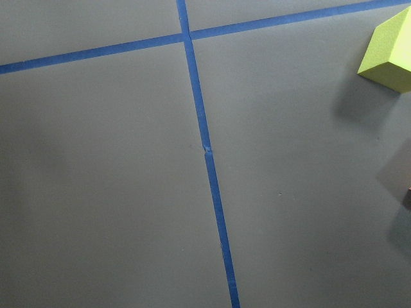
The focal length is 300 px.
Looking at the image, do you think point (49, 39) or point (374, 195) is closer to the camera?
point (49, 39)

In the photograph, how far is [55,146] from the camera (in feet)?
1.155

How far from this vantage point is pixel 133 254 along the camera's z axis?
1.193 feet

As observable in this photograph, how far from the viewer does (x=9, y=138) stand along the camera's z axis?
350 mm

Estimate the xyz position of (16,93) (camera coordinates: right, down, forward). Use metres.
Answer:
(-0.221, -0.072, 0.347)

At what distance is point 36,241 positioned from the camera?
1.177 feet

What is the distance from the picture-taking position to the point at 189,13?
1.139 ft

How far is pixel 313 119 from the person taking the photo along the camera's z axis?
360 mm

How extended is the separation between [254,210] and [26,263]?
0.931 feet

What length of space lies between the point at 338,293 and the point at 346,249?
5.7 cm

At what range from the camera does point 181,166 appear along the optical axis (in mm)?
359

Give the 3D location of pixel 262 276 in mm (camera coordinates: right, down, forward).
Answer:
(71, 150, 371)

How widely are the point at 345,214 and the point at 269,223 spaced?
9.5 cm

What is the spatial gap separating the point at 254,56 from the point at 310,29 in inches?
2.89

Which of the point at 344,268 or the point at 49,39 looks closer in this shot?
the point at 49,39

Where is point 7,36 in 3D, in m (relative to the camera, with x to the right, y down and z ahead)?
(-0.229, -0.137, 0.342)

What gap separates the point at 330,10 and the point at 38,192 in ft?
1.336

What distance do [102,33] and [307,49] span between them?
240 mm

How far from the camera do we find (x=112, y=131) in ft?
1.159

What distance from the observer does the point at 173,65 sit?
350mm
